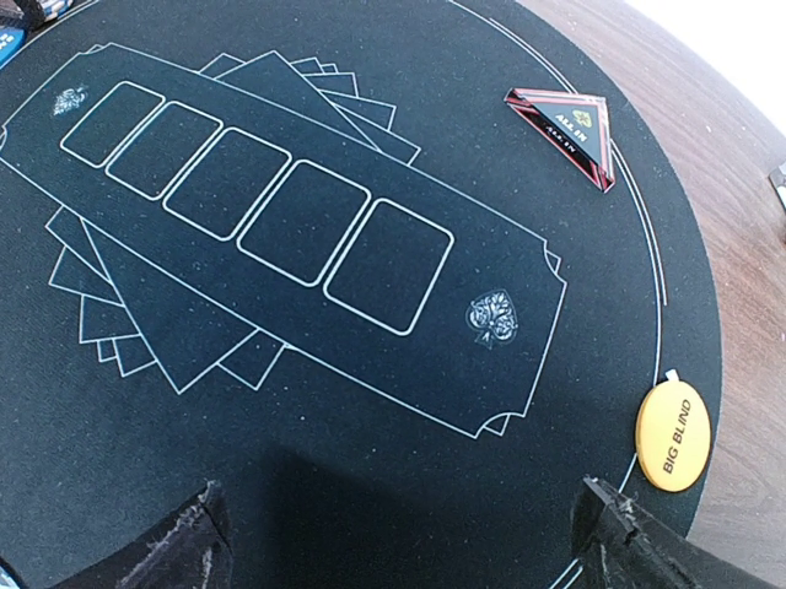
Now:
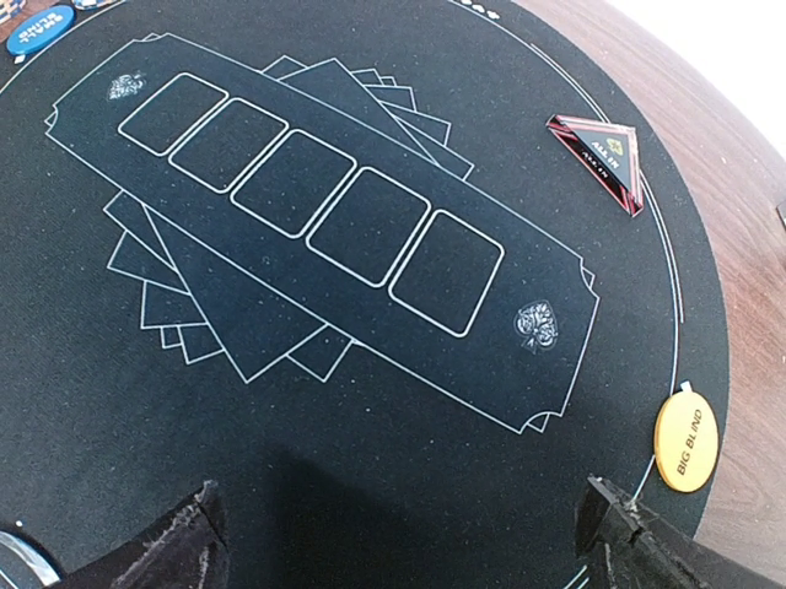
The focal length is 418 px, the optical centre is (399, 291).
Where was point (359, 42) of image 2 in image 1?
[301, 31]
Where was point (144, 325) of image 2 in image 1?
[82, 340]
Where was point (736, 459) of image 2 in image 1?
[733, 450]
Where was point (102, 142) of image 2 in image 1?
[45, 159]
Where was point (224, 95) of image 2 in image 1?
[160, 99]
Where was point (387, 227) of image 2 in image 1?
[322, 222]
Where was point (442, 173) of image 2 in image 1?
[385, 159]
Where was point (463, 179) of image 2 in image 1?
[408, 164]
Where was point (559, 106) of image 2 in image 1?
[519, 79]
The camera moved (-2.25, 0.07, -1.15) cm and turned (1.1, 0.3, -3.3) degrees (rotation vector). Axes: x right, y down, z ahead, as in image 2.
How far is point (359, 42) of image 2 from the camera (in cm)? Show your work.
Same point in image 1: (301, 31)
Lens distortion: too large to triangulate
Depth ≈ 19.9 cm
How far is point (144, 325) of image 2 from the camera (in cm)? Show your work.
Same point in image 1: (82, 340)
Lens distortion: too large to triangulate
Depth ≈ 12.5 cm
